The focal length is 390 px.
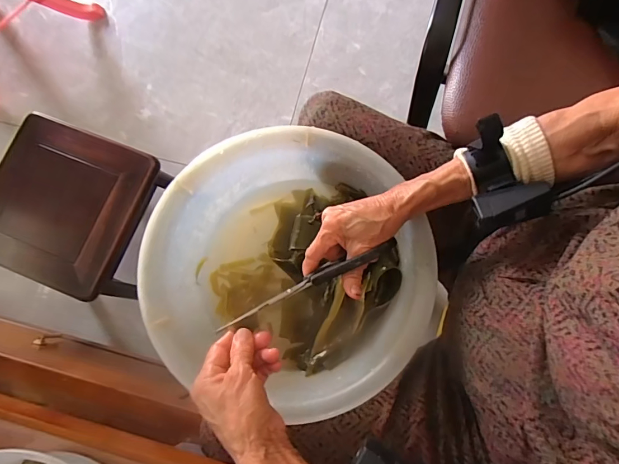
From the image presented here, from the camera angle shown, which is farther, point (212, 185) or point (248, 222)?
point (248, 222)

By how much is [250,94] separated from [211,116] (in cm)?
11.3

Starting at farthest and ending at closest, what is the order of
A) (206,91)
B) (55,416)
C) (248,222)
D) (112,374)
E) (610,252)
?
(206,91), (112,374), (248,222), (55,416), (610,252)

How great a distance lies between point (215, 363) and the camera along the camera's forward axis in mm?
366

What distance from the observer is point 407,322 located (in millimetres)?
433

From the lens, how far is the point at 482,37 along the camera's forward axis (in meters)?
0.476

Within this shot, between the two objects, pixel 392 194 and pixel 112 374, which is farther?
pixel 112 374

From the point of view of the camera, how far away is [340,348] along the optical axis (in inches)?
19.55

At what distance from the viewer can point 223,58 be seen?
1.045m

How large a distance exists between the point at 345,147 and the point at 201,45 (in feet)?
2.603

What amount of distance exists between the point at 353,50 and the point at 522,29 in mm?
597

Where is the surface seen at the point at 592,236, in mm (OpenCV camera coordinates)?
(236, 3, 308)

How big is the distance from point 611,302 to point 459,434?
253 millimetres

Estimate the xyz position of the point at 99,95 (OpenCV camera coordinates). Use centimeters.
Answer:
(-54.3, -35.6, 106.9)

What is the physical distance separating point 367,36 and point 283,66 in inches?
9.15

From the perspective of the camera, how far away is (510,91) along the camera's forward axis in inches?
18.34

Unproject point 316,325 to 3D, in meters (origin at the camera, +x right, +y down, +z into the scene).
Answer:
(0.010, 0.123, 0.517)

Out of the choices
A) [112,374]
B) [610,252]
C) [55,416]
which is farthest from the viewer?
[112,374]

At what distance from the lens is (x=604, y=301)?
25.6 cm

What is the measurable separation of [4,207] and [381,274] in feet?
2.228

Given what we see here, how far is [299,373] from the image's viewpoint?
0.502 m

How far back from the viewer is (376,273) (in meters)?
0.487

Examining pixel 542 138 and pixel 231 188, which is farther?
pixel 231 188
